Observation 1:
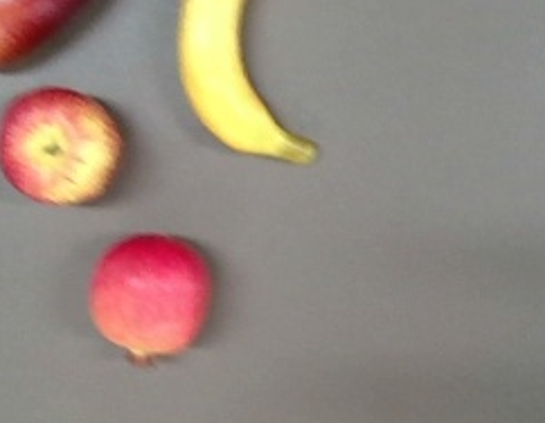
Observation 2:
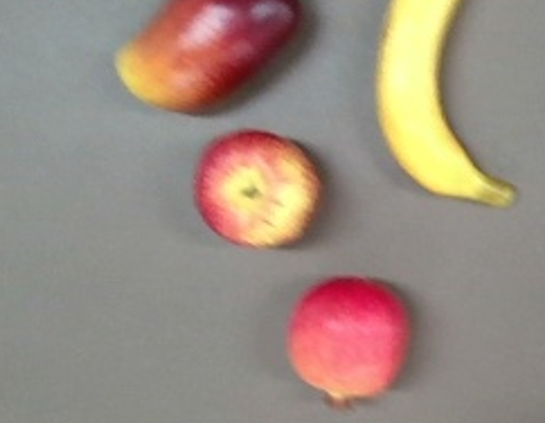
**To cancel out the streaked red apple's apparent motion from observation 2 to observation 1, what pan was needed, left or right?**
left

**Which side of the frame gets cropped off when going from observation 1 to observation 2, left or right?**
right

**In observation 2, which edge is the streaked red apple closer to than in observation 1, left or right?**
right

